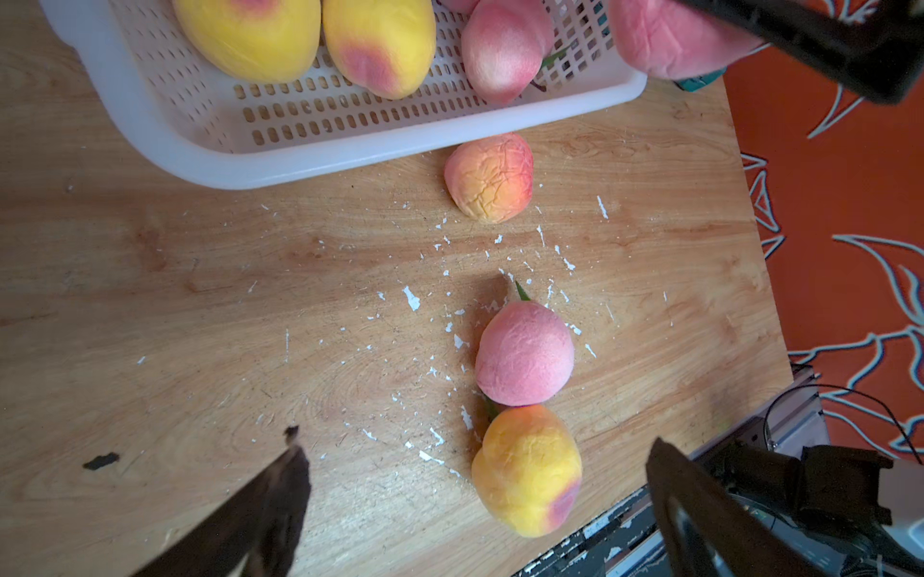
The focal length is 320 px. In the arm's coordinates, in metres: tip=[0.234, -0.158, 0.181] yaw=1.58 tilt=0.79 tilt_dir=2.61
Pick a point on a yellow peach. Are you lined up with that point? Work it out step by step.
Yellow peach: at (527, 459)
Where the gripper would land if lowered vertically: (364, 392)
Offset right in the picture ≈ 0.096 m
Offset up in the picture ≈ -0.039 m
Picture right, in the arm's axes = (cos(yaw), sin(yaw)) = (cos(1.58), sin(1.58)) = (-0.009, 1.000)
Picture up, in the arm's axes = (-sin(yaw), cos(yaw)) = (-1.000, -0.009)
Move = offset right × picture right + offset up × picture up = 0.096 × (-0.009, 1.000) + (-0.039) × (-1.000, -0.009) = (0.038, 0.096) m
Goal = tip + move = (0.234, -0.158) + (0.038, 0.096) = (0.272, -0.062) m
Distance to move = √(0.038² + 0.096²) = 0.103 m
Lined up (within 0.02 m)? 0.103 ≥ 0.02, so no
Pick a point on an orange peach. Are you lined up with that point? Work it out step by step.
Orange peach: at (489, 167)
Where the gripper would land if lowered vertically: (364, 392)
Offset right in the picture ≈ 0.070 m
Offset up in the picture ≈ 0.154 m
Picture right, in the arm's axes = (cos(yaw), sin(yaw)) = (cos(1.58), sin(1.58)) = (-0.009, 1.000)
Picture up, in the arm's axes = (-sin(yaw), cos(yaw)) = (-1.000, -0.009)
Move = offset right × picture right + offset up × picture up = 0.070 × (-0.009, 1.000) + 0.154 × (-1.000, -0.009) = (-0.155, 0.069) m
Goal = tip + move = (0.234, -0.158) + (-0.155, 0.069) = (0.079, -0.089) m
Distance to move = √((-0.155)² + 0.069²) = 0.170 m
Lined up (within 0.02 m)? 0.170 ≥ 0.02, so no
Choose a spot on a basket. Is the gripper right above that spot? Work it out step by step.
Basket: at (325, 129)
Where the gripper would land if lowered vertically: (364, 392)
Offset right in the picture ≈ -0.040 m
Offset up in the picture ≈ 0.185 m
Picture right, in the arm's axes = (cos(yaw), sin(yaw)) = (cos(1.58), sin(1.58)) = (-0.009, 1.000)
Picture up, in the arm's axes = (-sin(yaw), cos(yaw)) = (-1.000, -0.009)
Move = offset right × picture right + offset up × picture up = -0.040 × (-0.009, 1.000) + 0.185 × (-1.000, -0.009) = (-0.185, -0.042) m
Goal = tip + move = (0.234, -0.158) + (-0.185, -0.042) = (0.049, -0.200) m
Distance to move = √((-0.185)² + (-0.042)²) = 0.190 m
Lined up (within 0.02 m)? 0.190 ≥ 0.02, so no
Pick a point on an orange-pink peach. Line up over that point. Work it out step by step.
Orange-pink peach: at (508, 39)
Where the gripper would land if lowered vertically: (364, 392)
Offset right in the picture ≈ 0.082 m
Offset up in the picture ≈ 0.254 m
Picture right, in the arm's axes = (cos(yaw), sin(yaw)) = (cos(1.58), sin(1.58)) = (-0.009, 1.000)
Picture up, in the arm's axes = (-sin(yaw), cos(yaw)) = (-1.000, -0.009)
Move = offset right × picture right + offset up × picture up = 0.082 × (-0.009, 1.000) + 0.254 × (-1.000, -0.009) = (-0.255, 0.080) m
Goal = tip + move = (0.234, -0.158) + (-0.255, 0.080) = (-0.021, -0.078) m
Distance to move = √((-0.255)² + 0.080²) = 0.267 m
Lined up before moving (within 0.02 m)? 0.267 ≥ 0.02, so no
